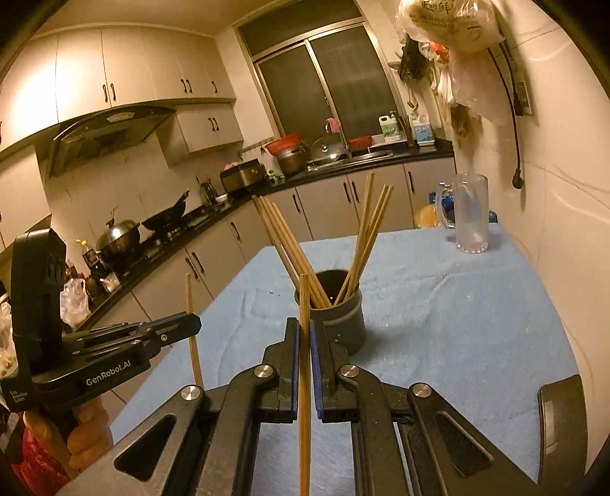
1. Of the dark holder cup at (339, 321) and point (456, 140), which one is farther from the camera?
Point (456, 140)
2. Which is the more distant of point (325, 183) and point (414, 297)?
Point (325, 183)
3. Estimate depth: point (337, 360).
Approx. 0.086 meters
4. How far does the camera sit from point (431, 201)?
Approx. 0.909 meters
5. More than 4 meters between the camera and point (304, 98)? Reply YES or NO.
NO
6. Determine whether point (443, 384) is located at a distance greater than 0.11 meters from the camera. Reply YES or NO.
YES
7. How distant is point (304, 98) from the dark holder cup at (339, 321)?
Approx. 2.098 meters
